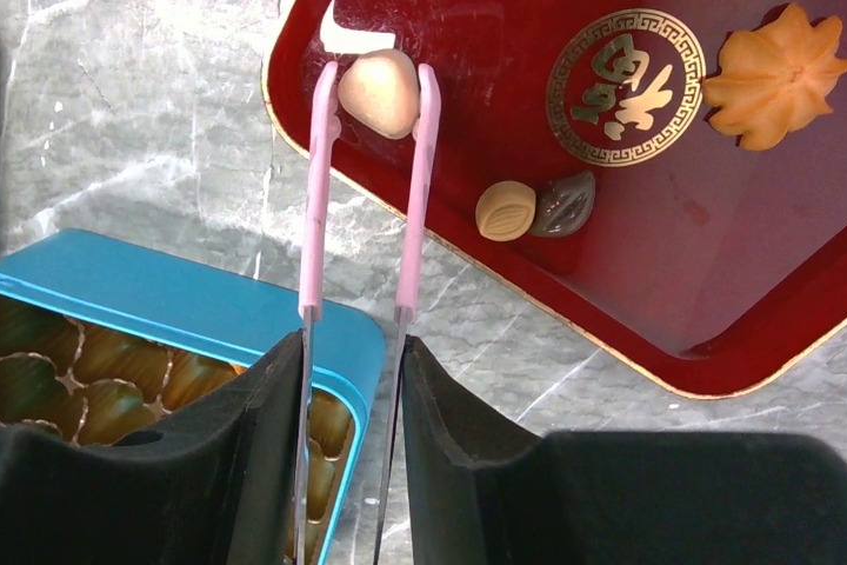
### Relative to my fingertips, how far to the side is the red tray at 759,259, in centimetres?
16.4 cm right to line up with the red tray at 759,259.

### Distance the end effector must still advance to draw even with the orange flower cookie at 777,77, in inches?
Roughly 3.1 in ahead of the tips.

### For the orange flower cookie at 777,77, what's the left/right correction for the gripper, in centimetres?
Just about 14.0 cm right.

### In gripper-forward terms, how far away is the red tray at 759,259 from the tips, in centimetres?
Something like 5.8 cm.

